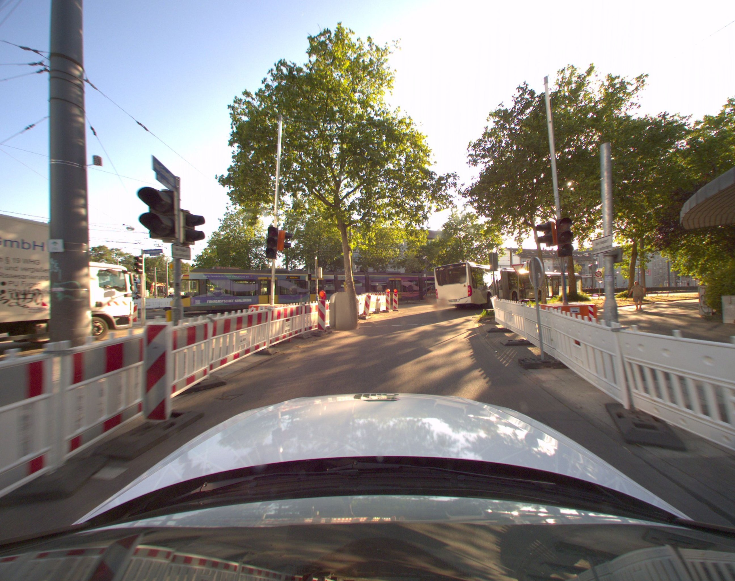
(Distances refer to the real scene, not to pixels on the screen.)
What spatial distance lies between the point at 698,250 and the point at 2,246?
2373 cm

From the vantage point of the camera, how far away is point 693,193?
20.4 ft

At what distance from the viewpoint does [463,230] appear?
183 ft

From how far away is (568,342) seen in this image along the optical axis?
15.0 ft

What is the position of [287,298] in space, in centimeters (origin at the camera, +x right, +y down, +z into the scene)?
(-718, 84, 2325)

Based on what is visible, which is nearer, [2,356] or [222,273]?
[2,356]

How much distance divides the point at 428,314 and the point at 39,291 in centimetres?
1508

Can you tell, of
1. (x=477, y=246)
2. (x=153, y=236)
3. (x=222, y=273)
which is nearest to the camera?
(x=153, y=236)

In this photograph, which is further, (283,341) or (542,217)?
(542,217)

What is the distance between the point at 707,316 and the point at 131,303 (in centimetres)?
2011

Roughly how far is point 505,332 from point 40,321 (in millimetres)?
13915

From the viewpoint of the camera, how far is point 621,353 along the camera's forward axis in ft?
10.6

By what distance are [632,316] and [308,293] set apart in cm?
1952

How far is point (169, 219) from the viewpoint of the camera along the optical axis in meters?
4.31

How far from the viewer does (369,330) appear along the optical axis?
10.4m

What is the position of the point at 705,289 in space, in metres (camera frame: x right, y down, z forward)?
(10.94, 0.01, 9.05)

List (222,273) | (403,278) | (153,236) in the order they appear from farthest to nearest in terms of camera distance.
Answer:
1. (403,278)
2. (222,273)
3. (153,236)

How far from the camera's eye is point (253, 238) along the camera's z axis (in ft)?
185

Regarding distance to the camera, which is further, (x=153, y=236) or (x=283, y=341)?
(x=283, y=341)

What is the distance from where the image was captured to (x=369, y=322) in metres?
12.9

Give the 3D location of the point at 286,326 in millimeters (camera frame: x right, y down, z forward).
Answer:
(-2368, 1009, 7535)

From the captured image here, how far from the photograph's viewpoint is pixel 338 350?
23.3 ft

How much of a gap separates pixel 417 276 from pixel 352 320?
19.0 metres
